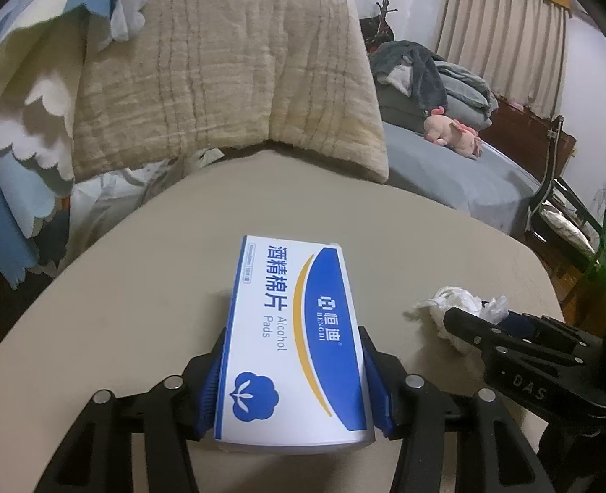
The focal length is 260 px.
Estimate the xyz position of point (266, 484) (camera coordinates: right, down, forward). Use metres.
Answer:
(-0.018, 0.121, 0.088)

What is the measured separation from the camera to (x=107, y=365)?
116mm

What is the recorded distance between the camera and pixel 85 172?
0.754ft

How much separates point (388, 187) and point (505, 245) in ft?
0.687

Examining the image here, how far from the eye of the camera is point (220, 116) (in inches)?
11.23

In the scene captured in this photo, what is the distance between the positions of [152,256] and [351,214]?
207 mm

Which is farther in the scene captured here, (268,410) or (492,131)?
(492,131)

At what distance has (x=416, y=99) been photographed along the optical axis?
3.439ft

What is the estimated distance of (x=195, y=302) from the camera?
0.168 meters

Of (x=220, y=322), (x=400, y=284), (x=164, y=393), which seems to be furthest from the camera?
(x=400, y=284)

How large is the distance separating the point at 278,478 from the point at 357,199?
292mm

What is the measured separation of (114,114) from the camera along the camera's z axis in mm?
209

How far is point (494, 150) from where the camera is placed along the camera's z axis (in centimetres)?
164.3

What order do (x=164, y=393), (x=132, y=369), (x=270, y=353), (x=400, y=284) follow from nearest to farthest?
(x=164, y=393)
(x=270, y=353)
(x=132, y=369)
(x=400, y=284)

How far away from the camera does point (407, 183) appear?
62.9 centimetres

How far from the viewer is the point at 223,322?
161 mm

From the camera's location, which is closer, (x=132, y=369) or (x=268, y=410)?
(x=268, y=410)

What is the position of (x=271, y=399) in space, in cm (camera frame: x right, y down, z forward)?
(-1.0, 5.1, 7.5)

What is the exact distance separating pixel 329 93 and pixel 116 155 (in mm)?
286

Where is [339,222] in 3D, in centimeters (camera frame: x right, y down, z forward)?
(3.8, -2.6, 26.9)

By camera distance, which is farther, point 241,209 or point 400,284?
point 241,209

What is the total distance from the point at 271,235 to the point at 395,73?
4.162ft

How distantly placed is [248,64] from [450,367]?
0.376 m
